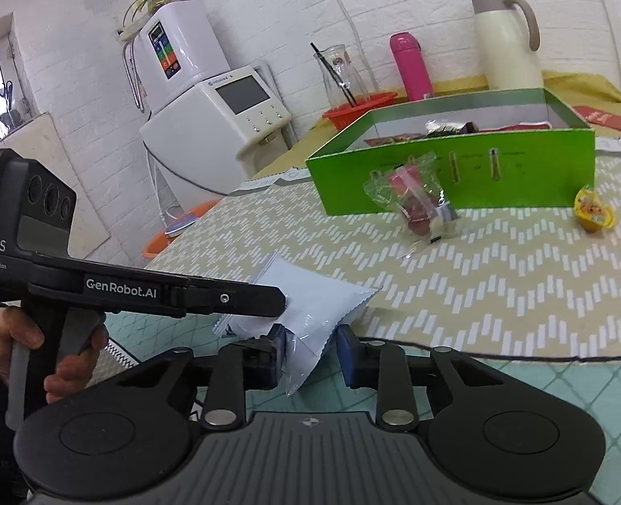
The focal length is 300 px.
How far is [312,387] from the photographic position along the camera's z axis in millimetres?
163

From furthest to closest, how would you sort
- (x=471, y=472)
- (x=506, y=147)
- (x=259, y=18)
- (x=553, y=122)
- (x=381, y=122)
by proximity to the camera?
(x=259, y=18) > (x=381, y=122) > (x=553, y=122) > (x=506, y=147) > (x=471, y=472)

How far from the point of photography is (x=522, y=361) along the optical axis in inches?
4.67

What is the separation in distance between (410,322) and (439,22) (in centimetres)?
69.6

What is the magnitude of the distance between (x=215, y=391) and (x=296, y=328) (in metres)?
0.093

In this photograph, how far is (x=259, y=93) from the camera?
0.767m

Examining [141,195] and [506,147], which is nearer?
[506,147]

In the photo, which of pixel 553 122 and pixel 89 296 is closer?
pixel 89 296

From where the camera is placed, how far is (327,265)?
0.845 ft

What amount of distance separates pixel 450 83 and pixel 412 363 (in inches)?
28.30

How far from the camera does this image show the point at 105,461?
0.110 feet

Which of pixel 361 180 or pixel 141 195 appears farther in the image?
pixel 141 195

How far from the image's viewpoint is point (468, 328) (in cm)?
15.1

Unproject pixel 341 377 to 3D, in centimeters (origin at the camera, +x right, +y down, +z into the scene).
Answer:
(1.8, 7.1, 16.1)

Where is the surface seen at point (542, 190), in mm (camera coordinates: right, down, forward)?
(190, -51, 191)

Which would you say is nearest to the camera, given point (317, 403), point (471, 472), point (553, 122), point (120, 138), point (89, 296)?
point (471, 472)

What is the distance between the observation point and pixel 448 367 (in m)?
0.076

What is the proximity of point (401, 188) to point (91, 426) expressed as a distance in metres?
0.234

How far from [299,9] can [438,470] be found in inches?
35.49

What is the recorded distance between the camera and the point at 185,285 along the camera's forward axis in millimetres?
124

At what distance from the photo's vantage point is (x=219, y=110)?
0.673 meters

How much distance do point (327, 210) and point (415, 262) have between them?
13.9 cm

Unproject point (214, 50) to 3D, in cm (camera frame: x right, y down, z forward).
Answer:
(-27.2, -57.4, 69.2)
